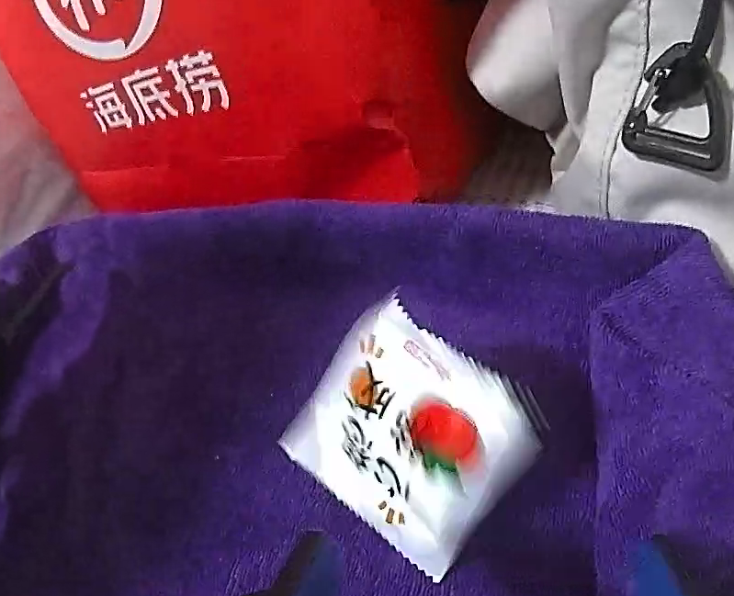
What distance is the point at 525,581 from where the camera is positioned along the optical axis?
0.447 ft

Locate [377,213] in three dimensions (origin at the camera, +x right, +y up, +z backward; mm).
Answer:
(3, 31, -207)

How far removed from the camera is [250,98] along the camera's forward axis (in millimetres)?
209

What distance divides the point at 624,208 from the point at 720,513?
0.341ft

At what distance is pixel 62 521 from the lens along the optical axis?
0.656 ft

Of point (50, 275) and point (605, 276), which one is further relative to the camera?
point (50, 275)

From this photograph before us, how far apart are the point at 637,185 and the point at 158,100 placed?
19.4cm

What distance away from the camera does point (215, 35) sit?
0.191 metres

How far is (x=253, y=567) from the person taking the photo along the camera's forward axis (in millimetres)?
164

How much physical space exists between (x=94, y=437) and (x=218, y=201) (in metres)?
0.119

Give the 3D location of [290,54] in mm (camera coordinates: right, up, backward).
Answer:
(-30, 87, -188)

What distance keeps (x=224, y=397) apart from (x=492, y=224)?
0.119m

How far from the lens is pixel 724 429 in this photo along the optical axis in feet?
0.376

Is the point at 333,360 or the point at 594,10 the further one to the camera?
the point at 333,360

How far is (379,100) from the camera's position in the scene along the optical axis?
0.195 m

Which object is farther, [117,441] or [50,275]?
[50,275]

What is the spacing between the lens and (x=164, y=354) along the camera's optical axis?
0.788 ft

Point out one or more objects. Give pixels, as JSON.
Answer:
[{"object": "packet", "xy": [413, 444]}]
